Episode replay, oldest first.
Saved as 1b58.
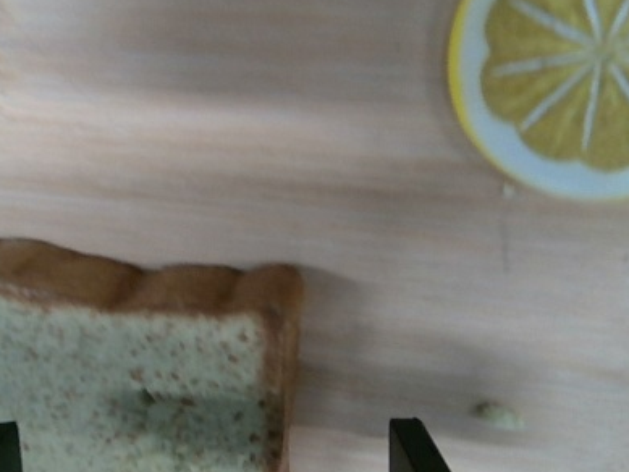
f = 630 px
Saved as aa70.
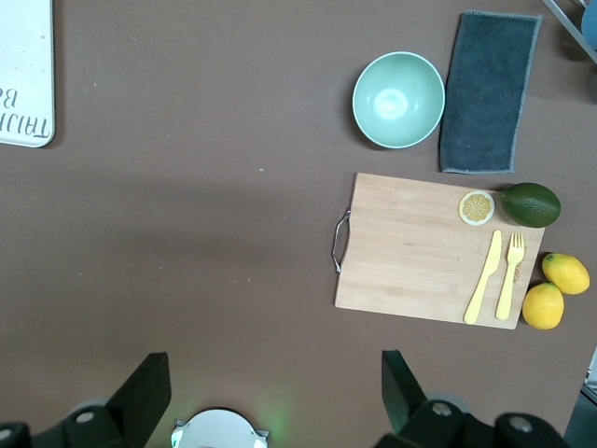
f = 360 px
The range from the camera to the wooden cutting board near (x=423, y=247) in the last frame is 609 mm.
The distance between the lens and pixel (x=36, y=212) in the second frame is 609 mm.
